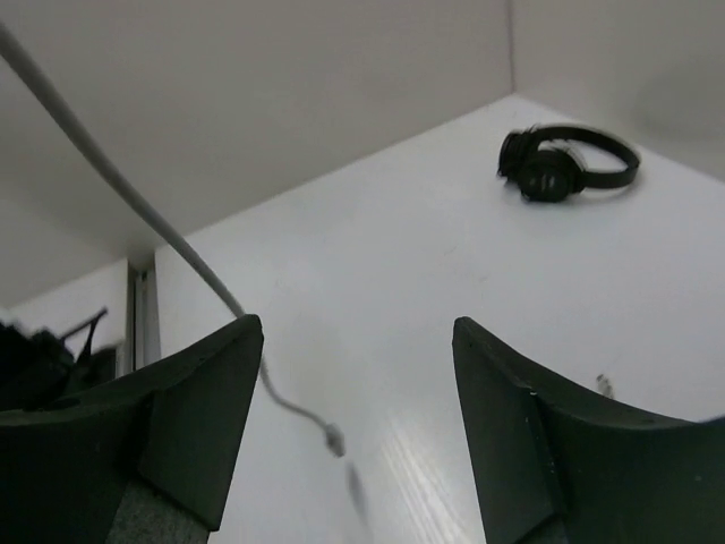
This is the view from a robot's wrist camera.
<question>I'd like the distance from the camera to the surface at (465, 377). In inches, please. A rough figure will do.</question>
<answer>5</answer>
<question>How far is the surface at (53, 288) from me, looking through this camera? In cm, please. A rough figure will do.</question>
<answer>69</answer>
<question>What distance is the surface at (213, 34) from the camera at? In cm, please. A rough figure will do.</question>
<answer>60</answer>
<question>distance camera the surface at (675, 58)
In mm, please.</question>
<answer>507</answer>
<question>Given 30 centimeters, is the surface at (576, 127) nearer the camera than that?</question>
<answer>no</answer>
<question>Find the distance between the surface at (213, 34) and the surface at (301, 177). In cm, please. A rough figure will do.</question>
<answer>25</answer>
